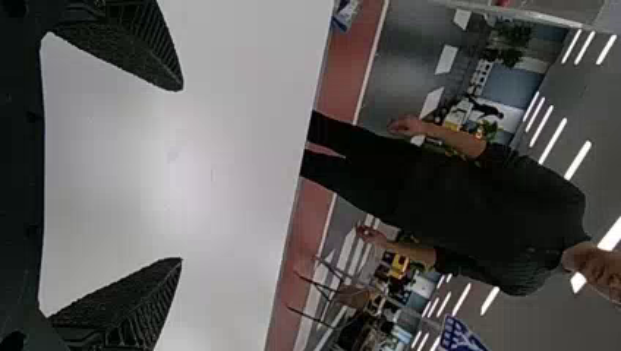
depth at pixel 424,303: 25.9 ft.
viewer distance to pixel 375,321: 24.2 ft.
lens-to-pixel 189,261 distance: 1.3 ft.
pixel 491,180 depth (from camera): 3.7 ft.
